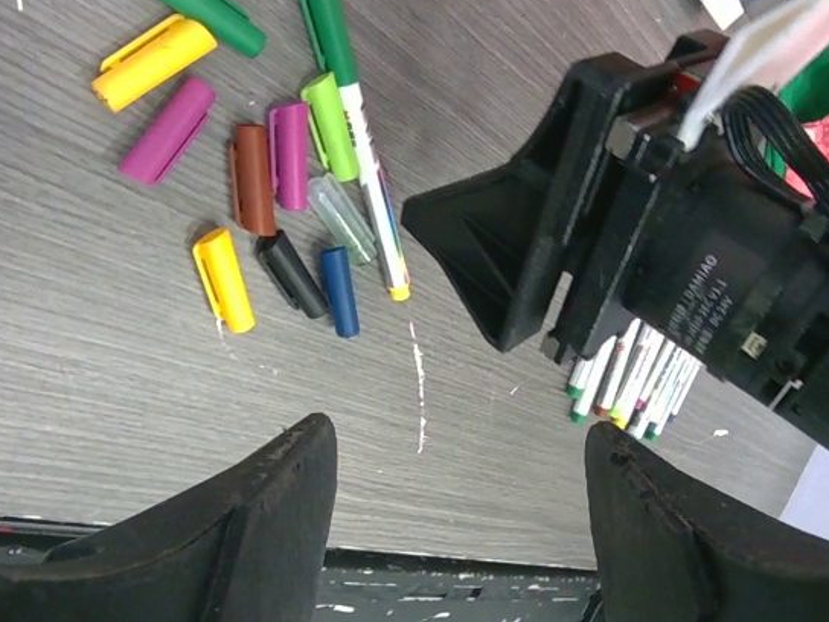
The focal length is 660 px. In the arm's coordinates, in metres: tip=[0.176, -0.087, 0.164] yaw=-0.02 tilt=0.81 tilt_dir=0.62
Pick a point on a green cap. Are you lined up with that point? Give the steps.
Green cap: at (215, 16)
Where the gripper would land if lowered straight down: (215, 274)
Offset right in the picture ≈ 0.013 m
Offset up in the picture ≈ 0.089 m
Picture right, in the arm's axes = (cos(yaw), sin(yaw)) = (cos(-0.02), sin(-0.02)) = (1.000, -0.020)
Picture up, in the arm's axes = (-sin(yaw), cos(yaw)) = (0.020, 1.000)
Move = offset right × picture right + offset up × picture up = 0.013 × (1.000, -0.020) + 0.089 × (0.020, 1.000) = (0.015, 0.089) m
Goal = tip + move = (0.176, -0.087) + (0.015, 0.089) = (0.191, 0.002) m
Distance to move = √(0.015² + 0.089²) = 0.090 m
Lined up (within 0.02 m)? 0.090 ≥ 0.02, so no
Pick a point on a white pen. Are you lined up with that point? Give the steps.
White pen: at (584, 403)
Where the gripper would land if lowered straight down: (215, 274)
Offset right in the picture ≈ 0.228 m
Offset up in the picture ≈ -0.138 m
Picture right, in the arm's axes = (cos(yaw), sin(yaw)) = (cos(-0.02), sin(-0.02)) = (1.000, -0.020)
Picture up, in the arm's axes = (-sin(yaw), cos(yaw)) = (0.020, 1.000)
Move = offset right × picture right + offset up × picture up = 0.228 × (1.000, -0.020) + (-0.138) × (0.020, 1.000) = (0.225, -0.143) m
Goal = tip + move = (0.176, -0.087) + (0.225, -0.143) = (0.401, -0.230) m
Distance to move = √(0.225² + (-0.143)²) = 0.267 m
Lined up (within 0.02 m)? 0.267 ≥ 0.02, so no
